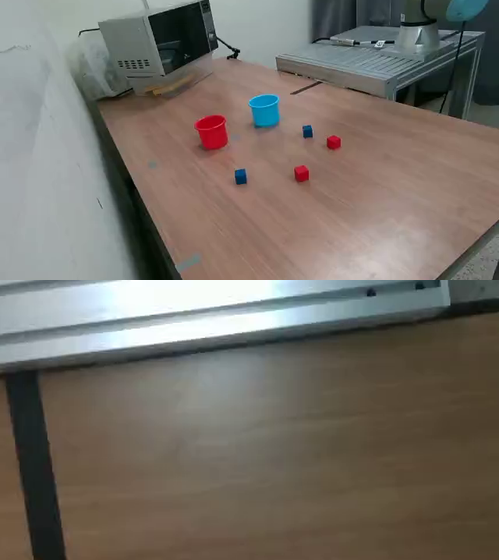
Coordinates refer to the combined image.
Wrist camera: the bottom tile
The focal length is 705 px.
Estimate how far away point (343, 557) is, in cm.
49.8
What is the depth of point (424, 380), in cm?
48.9
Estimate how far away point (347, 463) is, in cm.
49.4
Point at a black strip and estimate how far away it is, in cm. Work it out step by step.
Location: (38, 481)
Endpoints: (22, 486), (55, 481)
Size in the image = sqrt((55 - 22)^2 + (486 - 481)^2) = 33 px
Physical size ≈ 2.4 cm
Distance = focal length * physical size / size in the image = 705 * 2.4 / 33 = 51.3 cm
